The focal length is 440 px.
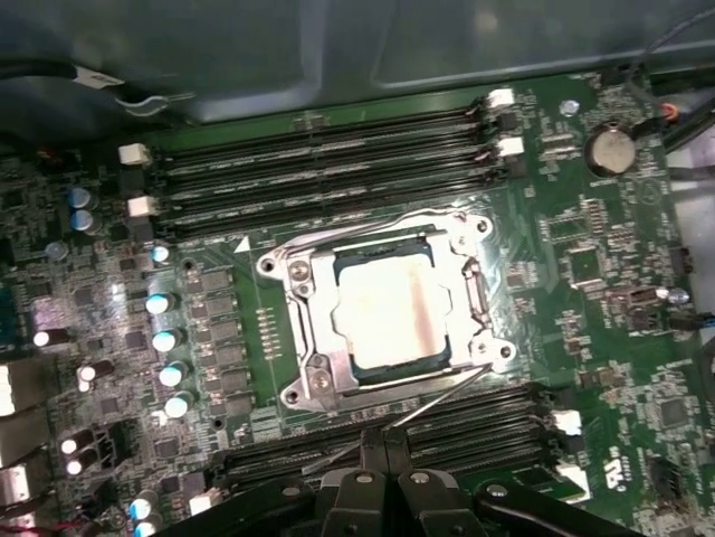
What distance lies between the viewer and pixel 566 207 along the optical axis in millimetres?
205

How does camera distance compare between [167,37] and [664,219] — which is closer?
[167,37]

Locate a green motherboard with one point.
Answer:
(626,370)

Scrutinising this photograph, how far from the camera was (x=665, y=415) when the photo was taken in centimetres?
20.7

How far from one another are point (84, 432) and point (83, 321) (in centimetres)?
4.5

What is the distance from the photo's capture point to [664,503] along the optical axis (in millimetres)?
205

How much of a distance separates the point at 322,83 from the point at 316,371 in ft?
0.39

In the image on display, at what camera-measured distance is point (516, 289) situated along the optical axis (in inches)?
7.93

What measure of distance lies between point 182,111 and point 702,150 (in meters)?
0.26

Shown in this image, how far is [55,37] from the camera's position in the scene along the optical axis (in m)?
0.12

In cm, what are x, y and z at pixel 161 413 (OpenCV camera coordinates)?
(-8.2, 5.8, 18.4)

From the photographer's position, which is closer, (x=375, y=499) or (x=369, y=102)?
(x=375, y=499)

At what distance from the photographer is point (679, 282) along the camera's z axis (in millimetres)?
210

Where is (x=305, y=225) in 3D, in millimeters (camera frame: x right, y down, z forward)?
(-22, -21, 192)

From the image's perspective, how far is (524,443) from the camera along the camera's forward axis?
194 millimetres

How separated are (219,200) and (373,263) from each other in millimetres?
70

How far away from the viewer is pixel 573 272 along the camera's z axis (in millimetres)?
205
